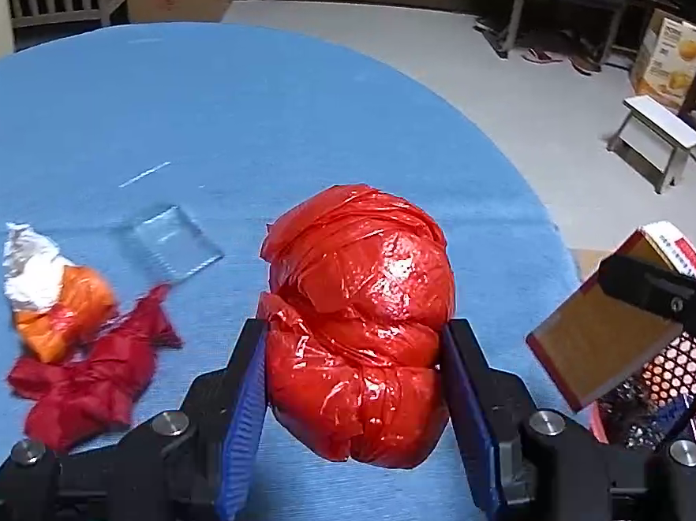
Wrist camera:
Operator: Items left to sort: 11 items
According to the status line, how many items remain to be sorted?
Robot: 11 items
Operator: Does the blue round table at (196, 109) or the object at (361, 321) sit farther from the camera? Use a full sentence.
Robot: Between the blue round table at (196, 109) and the object at (361, 321), the greater distance from the camera belongs to the blue round table.
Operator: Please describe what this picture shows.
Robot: A gripper holds a bulging, glossy red plastic bundle above a round blue surface, with crumpled wrappings and a small clear packet to the left and a cardboard box to the right.
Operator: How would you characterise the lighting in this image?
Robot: The scene is adequately lit, with bright reflections on the shiny plastic.
Operator: Is the object at (361, 321)'s width under 7 cm?
Robot: Yes.
